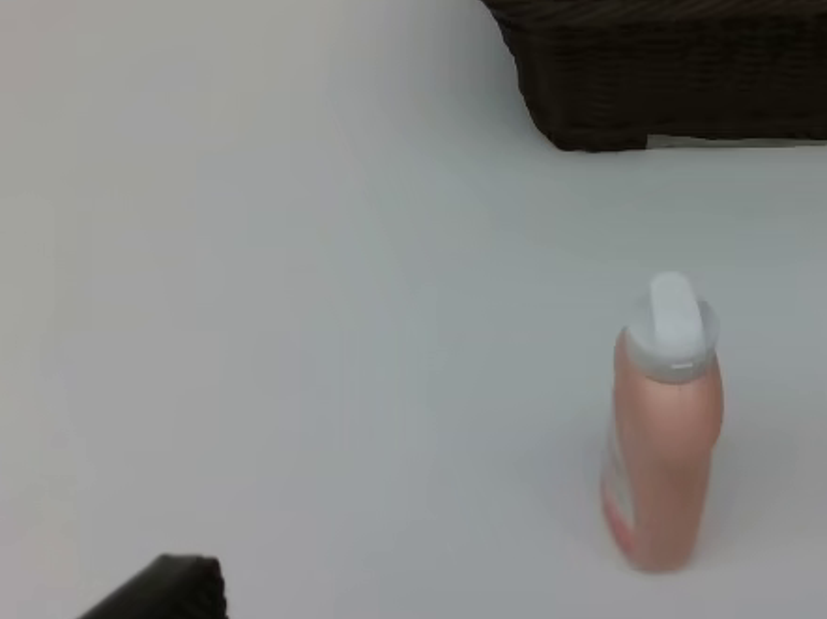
### Determine the physical width of the upright pink bottle. In millimetres, please. A rough figure will do. Reply in plain English.
35 mm, roughly.

### What's the distance to the upright pink bottle from the camera position, in millimetres? A rough figure will do. Reply in plain English.
It's 343 mm away.

